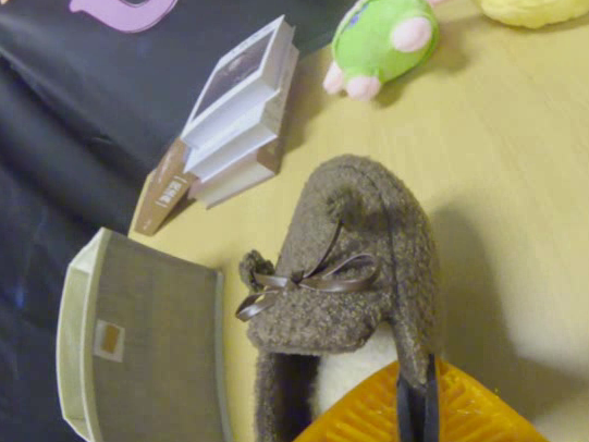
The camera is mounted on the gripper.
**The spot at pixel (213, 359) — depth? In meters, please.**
0.39m.

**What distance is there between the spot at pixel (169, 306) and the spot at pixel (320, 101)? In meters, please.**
0.37m.

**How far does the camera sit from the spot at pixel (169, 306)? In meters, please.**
0.38m.

